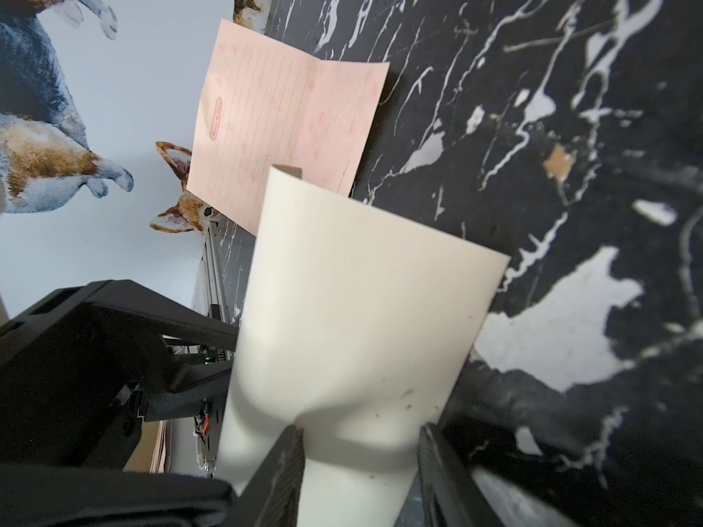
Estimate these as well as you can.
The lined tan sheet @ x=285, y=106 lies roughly 20.6 cm from the fingertips.
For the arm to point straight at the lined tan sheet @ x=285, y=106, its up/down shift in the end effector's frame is 9.0 cm up.
